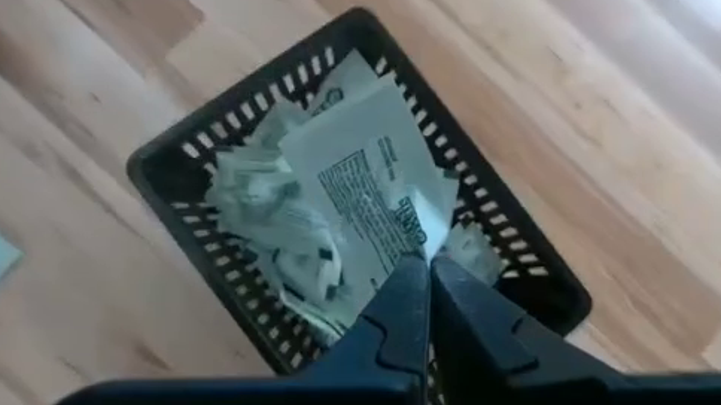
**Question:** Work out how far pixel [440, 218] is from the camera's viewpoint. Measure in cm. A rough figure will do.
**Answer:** 20 centimetres or so.

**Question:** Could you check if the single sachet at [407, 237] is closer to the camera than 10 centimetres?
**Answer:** no

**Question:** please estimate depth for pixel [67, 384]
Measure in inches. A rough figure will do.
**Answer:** Around 9 inches.

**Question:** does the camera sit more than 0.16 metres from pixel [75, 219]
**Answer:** yes

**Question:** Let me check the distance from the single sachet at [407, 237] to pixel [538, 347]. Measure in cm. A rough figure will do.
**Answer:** Estimated: 13 centimetres.

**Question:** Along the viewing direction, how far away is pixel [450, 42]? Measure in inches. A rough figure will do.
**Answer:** Estimated at 10 inches.

